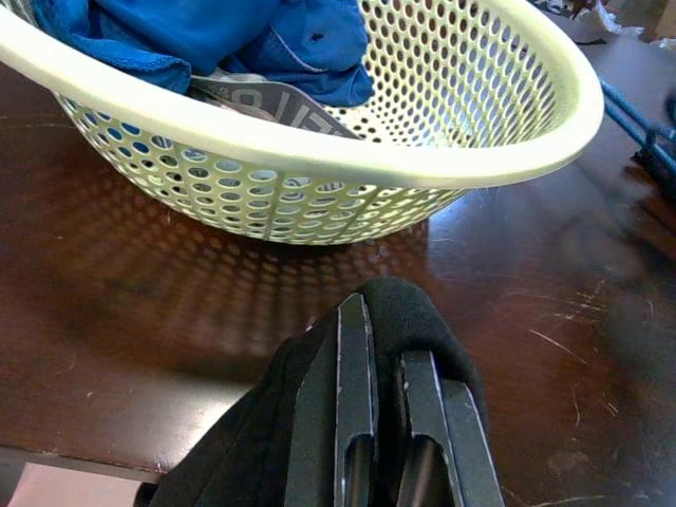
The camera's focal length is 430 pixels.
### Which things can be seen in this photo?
A perforated basket, blue cloth, a grey band with lettering, black fabric, gripper fingers and a dark brown table.

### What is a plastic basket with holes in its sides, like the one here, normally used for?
It is normally used for holding or carrying things such as laundry.

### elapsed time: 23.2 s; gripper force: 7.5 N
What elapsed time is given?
23.2 s

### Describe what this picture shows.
A gripper holds a piece of black fabric over a shiny, scratched dark brown table, next to a pale plastic basket with blue cloth in it.

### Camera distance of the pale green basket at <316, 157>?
It's roughly 10.7 centimeters from the lens.

